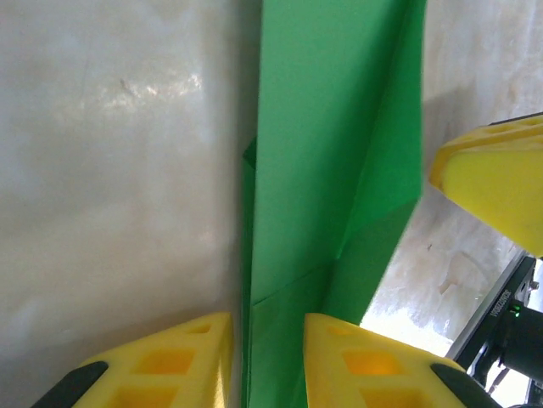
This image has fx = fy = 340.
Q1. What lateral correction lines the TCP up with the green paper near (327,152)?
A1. right by 0.8 inches

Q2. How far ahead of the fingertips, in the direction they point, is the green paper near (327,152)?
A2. approx. 1.5 inches

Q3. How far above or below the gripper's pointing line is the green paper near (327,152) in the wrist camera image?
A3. up by 1.6 inches

